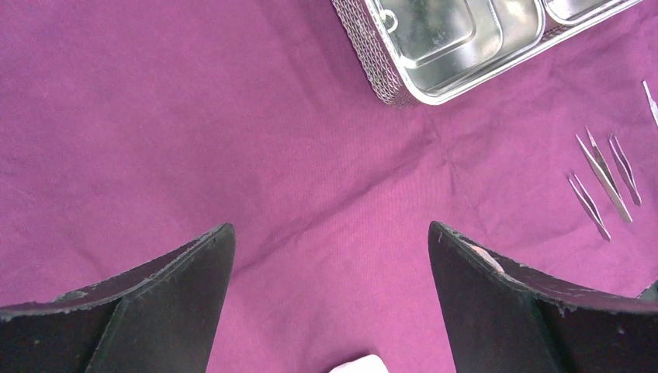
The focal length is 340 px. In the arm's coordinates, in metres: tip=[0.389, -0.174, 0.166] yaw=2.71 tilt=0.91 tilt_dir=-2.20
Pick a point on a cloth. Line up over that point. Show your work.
Cloth: pixel (195, 116)
Spot straight below the gripper: (291, 209)
Gap right in the image ≈ -0.078 m
Gap up in the image ≈ 0.079 m
Image right, in the arm's axes = (cos(yaw), sin(yaw)) = (cos(2.71), sin(2.71)) = (-0.908, 0.418)
Image up, in the arm's axes = (-sin(yaw), cos(yaw)) = (-0.418, -0.908)
Move = gap right · image right + gap up · image up = -0.078 · (-0.908, 0.418) + 0.079 · (-0.418, -0.908) = (0.038, -0.104) m
Goal = tip + move = (0.389, -0.174) + (0.038, -0.104) = (0.427, -0.278) m
Length of the move = √(0.038² + (-0.104)²) = 0.111 m
Lined up already (within 0.02 m)? 0.111 ≥ 0.02, so no
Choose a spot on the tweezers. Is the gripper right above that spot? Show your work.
Tweezers: pixel (586, 200)
Spot straight below the gripper: (291, 209)
Gap right in the image ≈ 0.341 m
Gap up in the image ≈ 0.003 m
Image right, in the arm's axes = (cos(yaw), sin(yaw)) = (cos(2.71), sin(2.71)) = (-0.908, 0.418)
Image up, in the arm's axes = (-sin(yaw), cos(yaw)) = (-0.418, -0.908)
Move = gap right · image right + gap up · image up = 0.341 · (-0.908, 0.418) + 0.003 · (-0.418, -0.908) = (-0.311, 0.140) m
Goal = tip + move = (0.389, -0.174) + (-0.311, 0.140) = (0.078, -0.034) m
Length of the move = √((-0.311)² + 0.140²) = 0.341 m
Lined up (within 0.02 m)? 0.341 ≥ 0.02, so no
